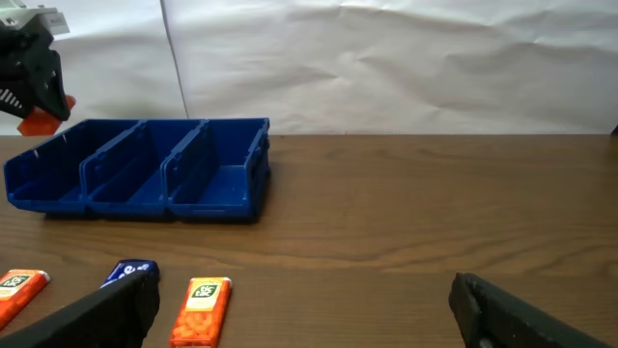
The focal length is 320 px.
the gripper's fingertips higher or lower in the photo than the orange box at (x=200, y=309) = higher
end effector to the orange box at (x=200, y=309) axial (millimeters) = 105
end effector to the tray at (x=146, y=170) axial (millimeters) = 341
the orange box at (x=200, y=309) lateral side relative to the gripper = left
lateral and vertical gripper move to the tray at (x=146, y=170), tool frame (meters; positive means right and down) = (-0.247, 0.141)
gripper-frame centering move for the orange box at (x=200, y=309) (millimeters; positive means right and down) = (-92, 150)
